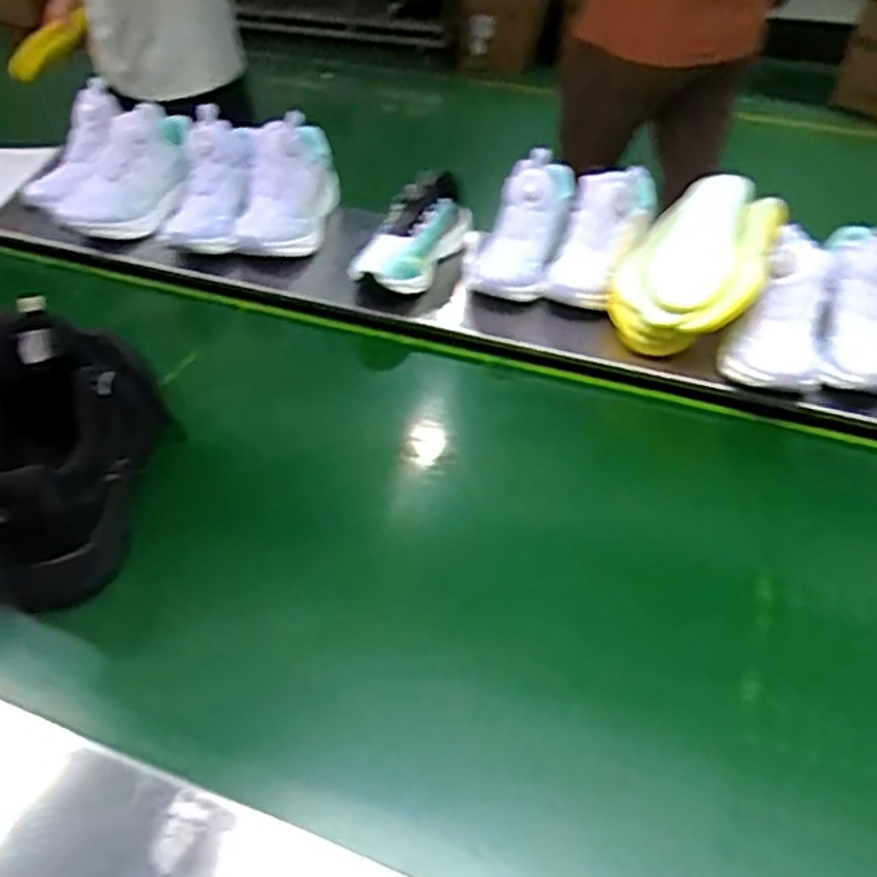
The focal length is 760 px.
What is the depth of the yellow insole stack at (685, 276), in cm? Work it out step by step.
Edge pixels: (779, 197), (643, 356)
Real span parallel to the image plane: about 23.0 cm
Span in the image = sqrt((779 - 643)^2 + (356 - 197)^2) = 209 px
Distance = focal length * real span / span in the image = 760 * 23.0 / 209 = 83.6 cm
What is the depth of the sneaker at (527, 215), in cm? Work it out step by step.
Edge pixels: (550, 150), (494, 298)
Real span parallel to the image plane: about 19.3 cm
Span in the image = sqrt((550 - 494)^2 + (298 - 150)^2) = 158 px
Distance = focal length * real span / span in the image = 760 * 19.3 / 158 = 92.8 cm
